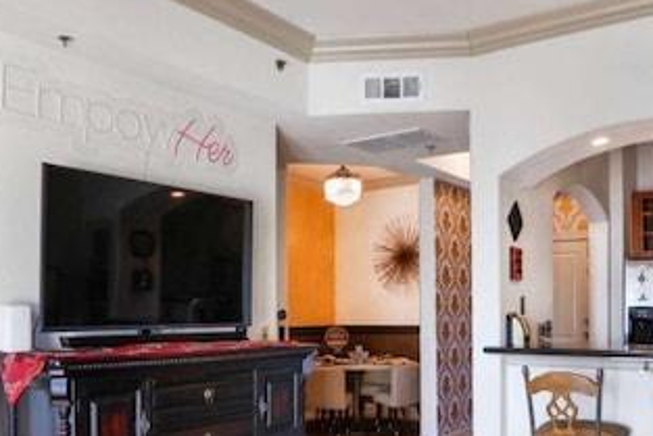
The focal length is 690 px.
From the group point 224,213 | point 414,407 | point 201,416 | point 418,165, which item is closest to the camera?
point 201,416

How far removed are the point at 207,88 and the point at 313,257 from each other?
456 cm

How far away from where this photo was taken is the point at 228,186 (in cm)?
428

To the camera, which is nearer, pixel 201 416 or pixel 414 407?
pixel 201 416

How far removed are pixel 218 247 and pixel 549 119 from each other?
2.09 meters

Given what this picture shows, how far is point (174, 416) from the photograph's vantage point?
3.13 metres

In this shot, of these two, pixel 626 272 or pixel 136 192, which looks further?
pixel 626 272

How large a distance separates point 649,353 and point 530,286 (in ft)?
4.84

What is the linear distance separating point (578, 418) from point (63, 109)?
3.27 metres

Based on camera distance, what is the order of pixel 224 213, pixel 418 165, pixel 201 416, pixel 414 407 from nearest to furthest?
pixel 201 416
pixel 224 213
pixel 418 165
pixel 414 407

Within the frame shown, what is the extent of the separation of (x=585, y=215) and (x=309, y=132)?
143 inches

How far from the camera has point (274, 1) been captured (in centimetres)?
402

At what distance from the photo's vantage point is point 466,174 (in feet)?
22.6

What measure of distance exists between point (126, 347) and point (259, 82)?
5.81 feet

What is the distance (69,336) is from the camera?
3240 millimetres

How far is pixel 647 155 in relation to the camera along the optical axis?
660 cm

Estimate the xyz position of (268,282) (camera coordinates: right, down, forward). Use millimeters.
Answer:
(-365, 425, 4460)

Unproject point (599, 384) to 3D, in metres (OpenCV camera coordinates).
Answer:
(1.41, 0.86, 3.35)

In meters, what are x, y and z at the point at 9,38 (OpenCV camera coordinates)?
(-1.40, -0.79, 3.37)

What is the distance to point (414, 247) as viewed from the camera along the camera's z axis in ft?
26.6

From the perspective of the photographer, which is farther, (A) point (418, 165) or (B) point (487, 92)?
(A) point (418, 165)

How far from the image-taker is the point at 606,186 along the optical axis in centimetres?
650

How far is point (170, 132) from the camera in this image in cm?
399
